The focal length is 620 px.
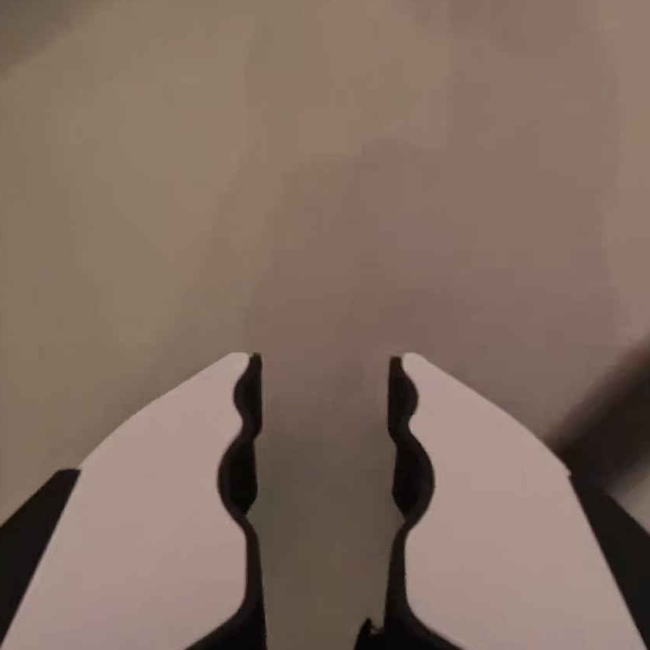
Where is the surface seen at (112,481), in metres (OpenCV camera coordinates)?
(-0.031, 0.024, 0.089)

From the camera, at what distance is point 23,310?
231 mm

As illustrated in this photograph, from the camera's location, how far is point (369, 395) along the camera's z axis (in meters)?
0.17

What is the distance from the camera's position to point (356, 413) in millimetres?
172

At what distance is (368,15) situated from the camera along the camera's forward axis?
0.19 metres

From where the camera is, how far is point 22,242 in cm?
23.5

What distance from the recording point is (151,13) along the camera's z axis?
221 millimetres

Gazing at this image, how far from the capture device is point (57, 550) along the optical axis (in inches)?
3.00

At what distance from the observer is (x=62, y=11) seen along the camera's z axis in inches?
9.43

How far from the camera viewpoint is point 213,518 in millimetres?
82

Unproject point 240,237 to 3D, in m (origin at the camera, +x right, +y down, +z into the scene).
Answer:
(-0.026, -0.024, 0.196)
